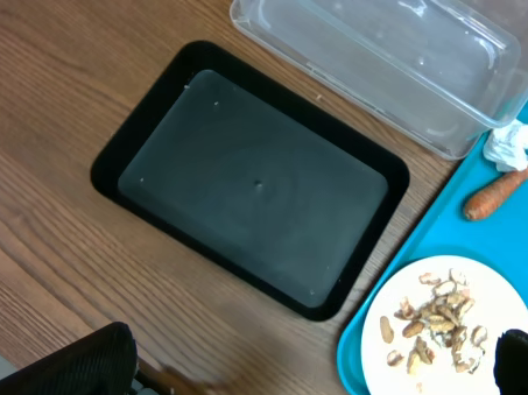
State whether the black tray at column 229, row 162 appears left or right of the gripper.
left
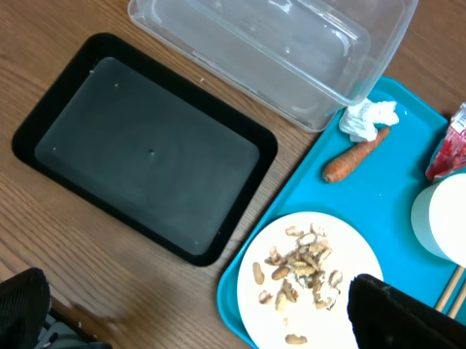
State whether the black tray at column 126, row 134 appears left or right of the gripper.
left
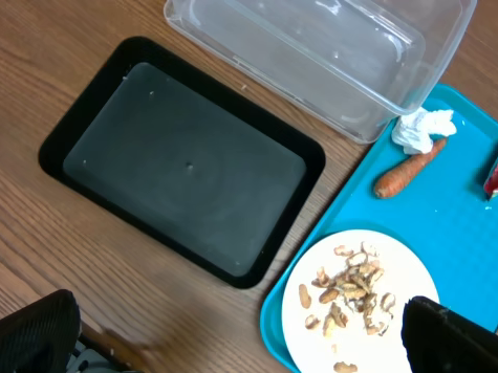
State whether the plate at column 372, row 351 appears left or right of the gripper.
right
